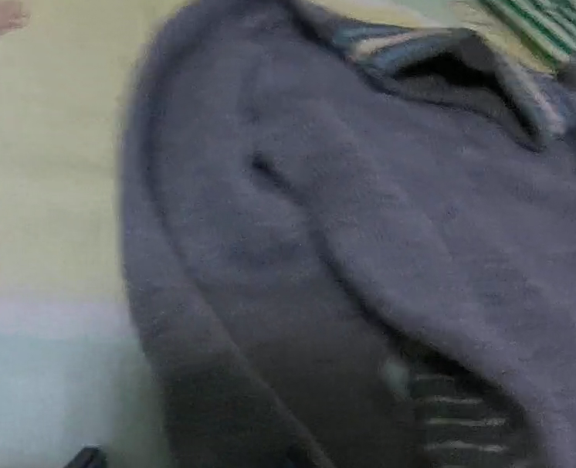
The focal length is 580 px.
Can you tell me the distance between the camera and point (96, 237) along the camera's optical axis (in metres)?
0.209

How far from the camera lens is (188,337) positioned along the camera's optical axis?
0.174 m

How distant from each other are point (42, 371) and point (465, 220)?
0.673 ft

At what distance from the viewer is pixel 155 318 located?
18.2 cm

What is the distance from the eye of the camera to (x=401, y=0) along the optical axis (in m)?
0.477

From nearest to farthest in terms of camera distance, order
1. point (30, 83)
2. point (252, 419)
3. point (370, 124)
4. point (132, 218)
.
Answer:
point (252, 419)
point (132, 218)
point (30, 83)
point (370, 124)

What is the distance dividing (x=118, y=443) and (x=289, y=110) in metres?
0.174

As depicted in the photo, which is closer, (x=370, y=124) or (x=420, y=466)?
(x=420, y=466)

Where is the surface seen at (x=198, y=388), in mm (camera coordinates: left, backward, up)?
(26, -165, -46)

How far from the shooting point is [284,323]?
198 mm

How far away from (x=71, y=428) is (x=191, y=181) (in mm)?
110

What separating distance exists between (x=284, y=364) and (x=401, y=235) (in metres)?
0.072

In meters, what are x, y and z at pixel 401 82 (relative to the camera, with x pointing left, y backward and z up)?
(-0.069, -0.333, 0.091)

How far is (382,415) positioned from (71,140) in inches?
6.74

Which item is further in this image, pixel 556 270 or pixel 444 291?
pixel 556 270

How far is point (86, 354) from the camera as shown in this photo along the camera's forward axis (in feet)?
0.581

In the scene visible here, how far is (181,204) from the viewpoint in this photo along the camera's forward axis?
0.222m

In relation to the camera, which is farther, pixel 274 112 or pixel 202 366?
pixel 274 112

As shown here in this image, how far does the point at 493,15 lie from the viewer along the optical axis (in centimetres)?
54.4

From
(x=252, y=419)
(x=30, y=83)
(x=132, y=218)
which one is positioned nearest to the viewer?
(x=252, y=419)

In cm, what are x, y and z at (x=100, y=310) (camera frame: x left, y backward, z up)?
(6.4, -19.0, -2.5)

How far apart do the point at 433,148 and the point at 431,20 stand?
214mm

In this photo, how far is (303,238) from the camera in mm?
223
